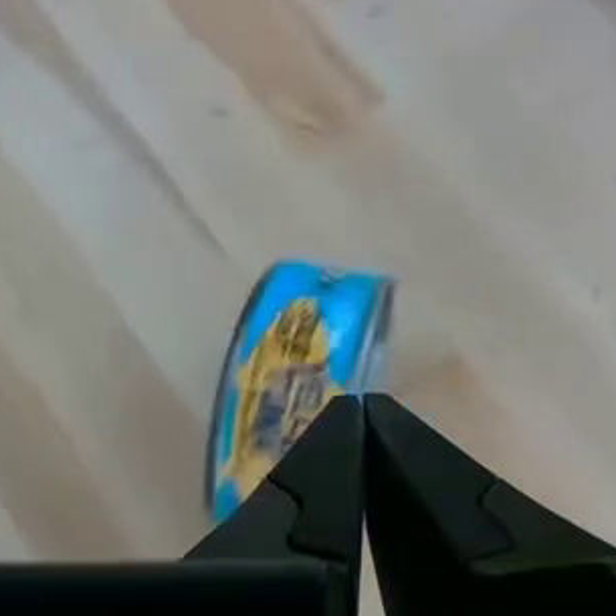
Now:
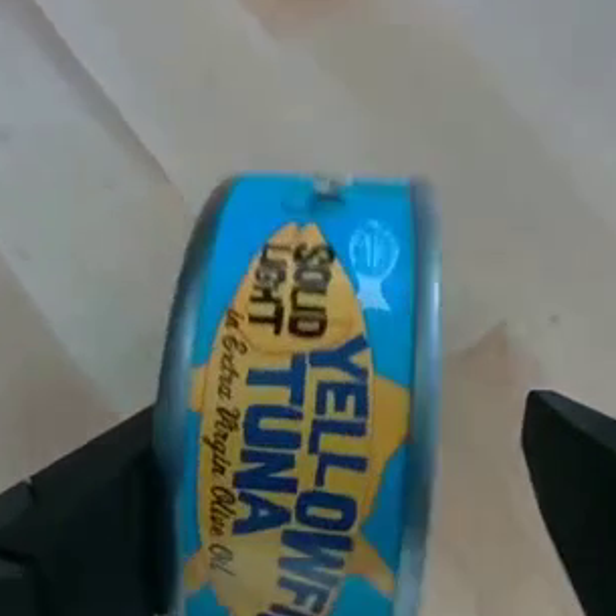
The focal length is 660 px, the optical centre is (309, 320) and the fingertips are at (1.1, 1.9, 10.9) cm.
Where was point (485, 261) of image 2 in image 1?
[444, 307]
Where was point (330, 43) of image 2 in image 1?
[339, 160]
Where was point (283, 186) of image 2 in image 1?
[303, 276]
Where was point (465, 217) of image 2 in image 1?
[430, 277]
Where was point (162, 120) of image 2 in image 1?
[221, 210]
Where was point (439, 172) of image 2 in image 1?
[411, 248]
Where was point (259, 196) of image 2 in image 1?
[289, 280]
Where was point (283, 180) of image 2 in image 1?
[304, 272]
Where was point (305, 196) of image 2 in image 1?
[314, 283]
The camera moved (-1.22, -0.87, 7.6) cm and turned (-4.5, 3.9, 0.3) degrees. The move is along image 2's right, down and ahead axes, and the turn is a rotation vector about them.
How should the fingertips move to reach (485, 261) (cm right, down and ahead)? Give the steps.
Match in image 1: (444, 307)
Lens distortion: small
With the camera's turn undone = (444, 307) rotated by (4.5, -3.9, -0.3) degrees = (398, 255)
Parallax in x = 398 - 485 = -87 px
Pixels from centre = 398 - 309 = 89 px
Depth = (focal length * move right - pixels from centre * move ahead) / parallax = (660 * (-1.22) - 89 * 7.6) / (-87) = (-805.2 - 676.4) / (-87) = -1481.6 / (-87) = 17.0 cm
Right of the camera = (x - centre x) * depth / focal length = (485 - 309) * 17.0 / 660 = 4.5 cm
Down from the camera = (y - centre y) * depth / focal length = (261 - 320) * 17.0 / 660 = -1.5 cm
Offset = (right, down, depth) - fingertips = (4.5, -1.5, 17.0) - (1.1, 1.9, 10.9) = (3.4, -3.4, 6.1) cm
Between the fingers? no
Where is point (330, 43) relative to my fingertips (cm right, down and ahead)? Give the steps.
Match in image 1: (339, 160)
Lens distortion: small
With the camera's turn undone = (339, 160) rotated by (4.5, -3.9, -0.3) degrees = (293, 104)
Parallax in y = 104 - 43 = 61 px
Pixels from centre = 104 - 320 = -216 px
Depth = (focal length * move down - pixels from centre * move ahead) / parallax = (660 * (-0.87) - (-216) * 7.6) / 61 = (-574.2 - (-1641.6)) / 61 = 1067.4 / 61 = 17.5 cm
Right of the camera = (x - centre x) * depth / focal length = (330 - 309) * 17.5 / 660 = 0.6 cm
Down from the camera = (y - centre y) * depth / focal length = (43 - 320) * 17.5 / 660 = -7.3 cm
Offset = (right, down, depth) - fingertips = (0.6, -7.3, 17.5) - (1.1, 1.9, 10.9) = (-0.5, -9.2, 6.6) cm
Between the fingers? no
